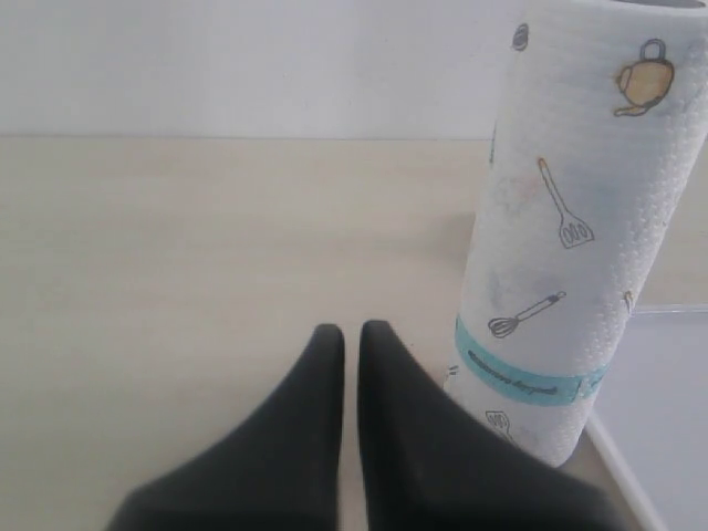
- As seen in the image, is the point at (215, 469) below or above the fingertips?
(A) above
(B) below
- B
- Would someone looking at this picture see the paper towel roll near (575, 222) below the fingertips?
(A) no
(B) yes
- A
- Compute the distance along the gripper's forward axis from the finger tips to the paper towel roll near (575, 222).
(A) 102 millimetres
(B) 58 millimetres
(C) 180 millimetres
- A
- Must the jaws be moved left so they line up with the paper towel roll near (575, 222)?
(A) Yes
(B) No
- B
